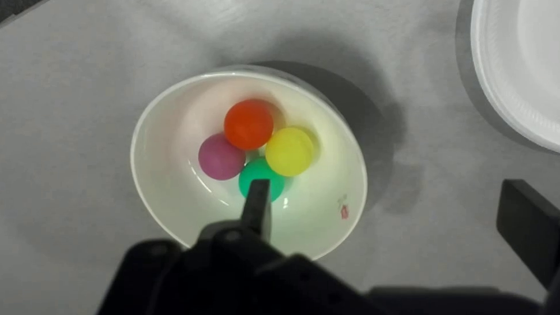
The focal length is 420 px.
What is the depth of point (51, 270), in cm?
51.8
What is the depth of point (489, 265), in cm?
42.7
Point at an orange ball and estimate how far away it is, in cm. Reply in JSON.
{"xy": [249, 121], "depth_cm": 33.2}
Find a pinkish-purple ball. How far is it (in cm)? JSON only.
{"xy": [221, 157], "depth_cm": 34.5}
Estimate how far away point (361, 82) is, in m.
0.343
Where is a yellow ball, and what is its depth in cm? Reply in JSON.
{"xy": [290, 147], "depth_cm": 33.7}
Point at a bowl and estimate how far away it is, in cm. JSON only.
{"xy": [190, 200], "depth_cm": 37.7}
